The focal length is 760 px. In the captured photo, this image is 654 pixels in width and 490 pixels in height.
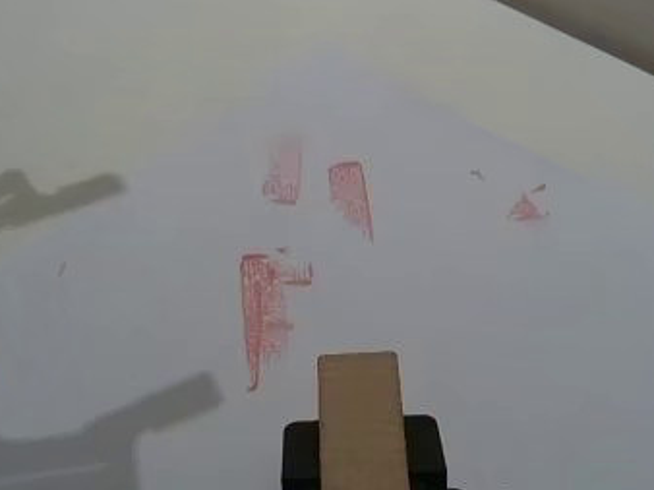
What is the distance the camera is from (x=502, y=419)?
0.214 m

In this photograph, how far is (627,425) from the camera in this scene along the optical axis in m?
0.215

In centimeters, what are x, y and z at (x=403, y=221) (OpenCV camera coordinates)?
(2.5, -0.8, 25.3)

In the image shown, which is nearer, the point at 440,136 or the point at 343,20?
the point at 440,136

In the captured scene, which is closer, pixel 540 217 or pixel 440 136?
pixel 540 217

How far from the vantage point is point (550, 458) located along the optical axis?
20.8cm

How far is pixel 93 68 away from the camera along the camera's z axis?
29.1cm

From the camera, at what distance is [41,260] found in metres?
0.237

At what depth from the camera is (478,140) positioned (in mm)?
278

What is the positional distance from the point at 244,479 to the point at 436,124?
148 millimetres

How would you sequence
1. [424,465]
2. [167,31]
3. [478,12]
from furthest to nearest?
[478,12], [167,31], [424,465]

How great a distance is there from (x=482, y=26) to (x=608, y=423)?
17.9cm

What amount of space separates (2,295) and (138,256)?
0.041 metres

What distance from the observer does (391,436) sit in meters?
0.154

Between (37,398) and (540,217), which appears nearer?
(37,398)

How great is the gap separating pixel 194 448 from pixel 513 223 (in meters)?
0.127

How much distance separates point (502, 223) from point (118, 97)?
0.146 m

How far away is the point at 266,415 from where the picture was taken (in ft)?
0.689

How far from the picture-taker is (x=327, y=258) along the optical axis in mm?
243

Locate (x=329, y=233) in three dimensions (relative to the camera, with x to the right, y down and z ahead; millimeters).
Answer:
(1, -4, 248)

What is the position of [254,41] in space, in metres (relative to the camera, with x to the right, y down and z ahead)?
(-0.029, -0.081, 0.305)

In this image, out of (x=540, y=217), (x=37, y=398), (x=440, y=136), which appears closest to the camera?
(x=37, y=398)

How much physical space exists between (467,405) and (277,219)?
0.085 metres
